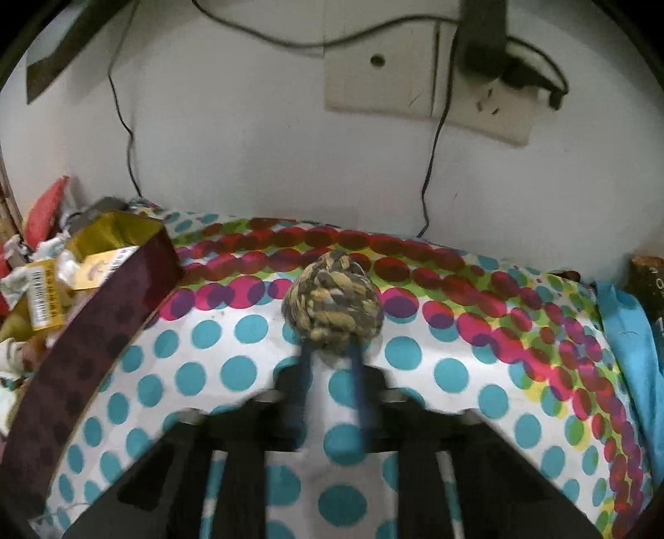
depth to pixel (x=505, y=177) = 6.7 in
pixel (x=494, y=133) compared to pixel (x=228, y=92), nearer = pixel (x=494, y=133)
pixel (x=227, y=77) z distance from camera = 6.6 in
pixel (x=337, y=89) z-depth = 6.4 in
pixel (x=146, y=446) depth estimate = 4.0 in
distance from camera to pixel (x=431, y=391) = 5.3 in
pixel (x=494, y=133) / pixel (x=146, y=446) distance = 13.0 in
